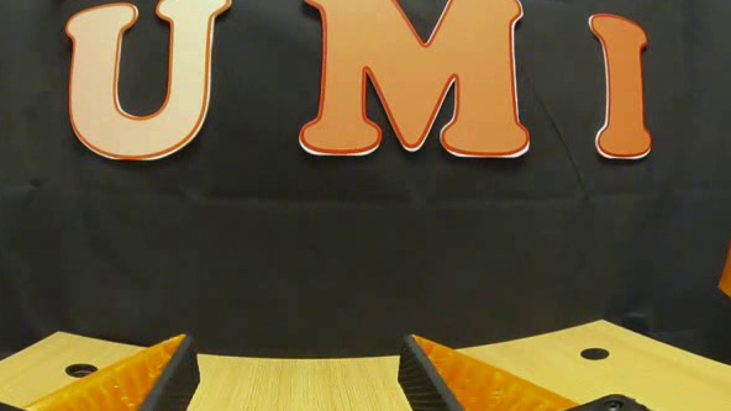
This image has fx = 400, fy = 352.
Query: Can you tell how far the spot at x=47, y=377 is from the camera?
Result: 42.9 centimeters
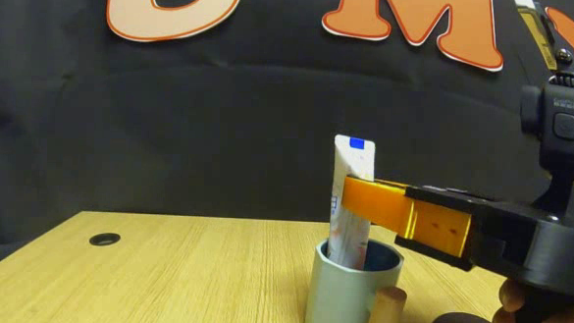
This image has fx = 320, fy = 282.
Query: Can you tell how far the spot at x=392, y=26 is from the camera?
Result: 55.0 centimeters
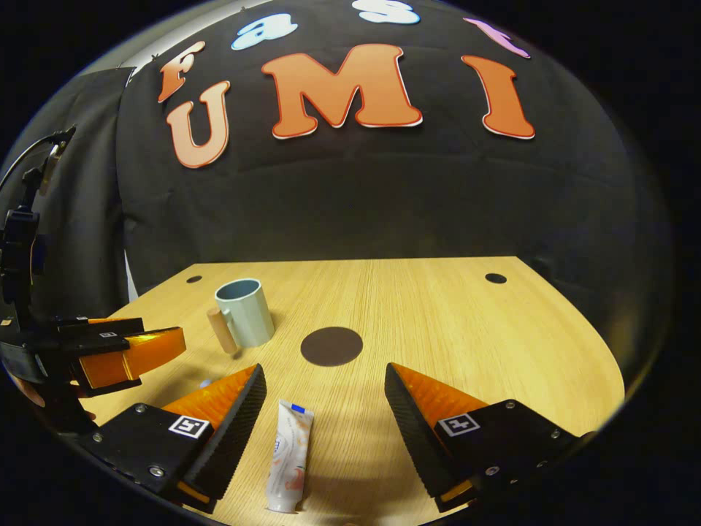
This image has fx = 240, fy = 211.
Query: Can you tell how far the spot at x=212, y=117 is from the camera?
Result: 47.0 centimeters
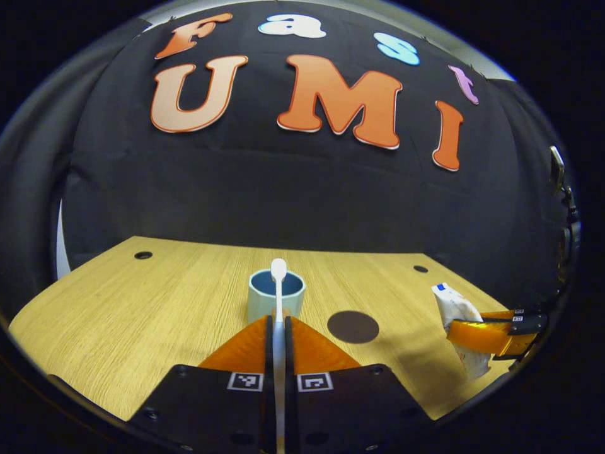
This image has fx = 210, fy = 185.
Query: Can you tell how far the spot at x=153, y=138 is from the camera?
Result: 45.4 centimeters
